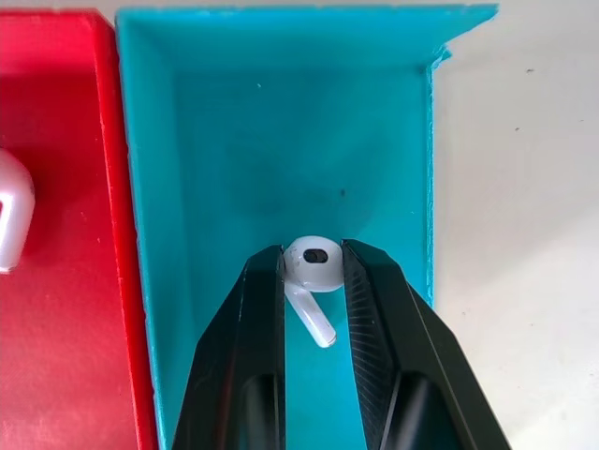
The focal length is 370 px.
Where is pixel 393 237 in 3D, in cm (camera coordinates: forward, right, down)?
(11.0, 2.9, 0.3)

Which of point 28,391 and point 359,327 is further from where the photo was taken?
point 28,391

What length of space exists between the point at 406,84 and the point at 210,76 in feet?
0.177

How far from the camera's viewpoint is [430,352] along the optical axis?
6.2 centimetres

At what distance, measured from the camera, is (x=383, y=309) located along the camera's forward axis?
67 millimetres

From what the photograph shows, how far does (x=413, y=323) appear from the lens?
0.065 meters

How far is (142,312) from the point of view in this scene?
0.081 meters

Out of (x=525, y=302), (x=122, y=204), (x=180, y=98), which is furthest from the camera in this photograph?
(x=525, y=302)

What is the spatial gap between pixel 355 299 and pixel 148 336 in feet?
0.147

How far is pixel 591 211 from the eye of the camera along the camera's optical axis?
12.1 centimetres

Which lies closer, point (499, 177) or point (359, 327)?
point (359, 327)

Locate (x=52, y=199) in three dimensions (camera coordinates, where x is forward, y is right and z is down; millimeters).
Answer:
(99, -66, -7)

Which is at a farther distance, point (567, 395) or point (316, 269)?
point (567, 395)

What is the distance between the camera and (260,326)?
0.214 feet

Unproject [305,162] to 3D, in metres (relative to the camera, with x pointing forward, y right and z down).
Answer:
(0.104, 0.003, -0.018)

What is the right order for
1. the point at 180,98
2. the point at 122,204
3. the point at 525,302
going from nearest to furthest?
the point at 122,204, the point at 180,98, the point at 525,302

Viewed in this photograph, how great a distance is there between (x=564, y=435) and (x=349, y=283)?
0.368ft

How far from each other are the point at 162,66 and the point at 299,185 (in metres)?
0.046

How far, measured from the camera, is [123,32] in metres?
0.065

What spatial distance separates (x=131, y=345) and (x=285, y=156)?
2.39 inches

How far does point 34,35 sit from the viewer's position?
6.9cm

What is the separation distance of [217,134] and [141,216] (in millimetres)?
36

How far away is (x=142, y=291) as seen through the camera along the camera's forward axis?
0.080 meters
